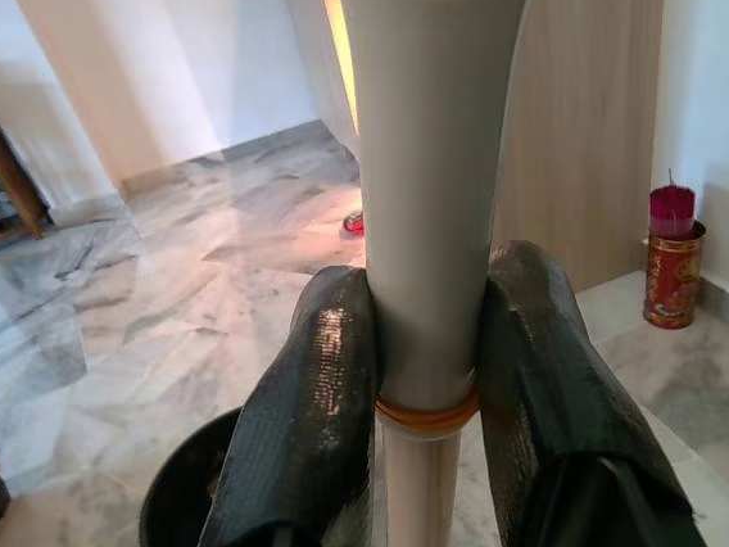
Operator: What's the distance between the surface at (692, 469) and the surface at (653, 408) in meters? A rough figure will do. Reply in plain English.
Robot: The surface at (692, 469) and the surface at (653, 408) sit about 0.12 m from each other.
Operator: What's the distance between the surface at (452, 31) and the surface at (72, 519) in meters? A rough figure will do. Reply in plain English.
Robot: The surface at (452, 31) and the surface at (72, 519) sit about 1.22 m from each other.
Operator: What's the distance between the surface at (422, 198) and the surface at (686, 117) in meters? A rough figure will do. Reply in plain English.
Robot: The surface at (422, 198) and the surface at (686, 117) sit about 1.11 m from each other.
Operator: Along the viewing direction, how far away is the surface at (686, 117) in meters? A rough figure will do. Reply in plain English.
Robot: From the viewpoint of this photo, the surface at (686, 117) is 0.96 m away.
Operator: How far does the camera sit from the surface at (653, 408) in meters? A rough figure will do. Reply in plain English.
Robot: From the lens, the surface at (653, 408) is about 0.93 m away.
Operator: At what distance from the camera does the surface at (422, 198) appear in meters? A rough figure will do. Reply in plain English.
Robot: The scene depth at the surface at (422, 198) is 0.07 m.
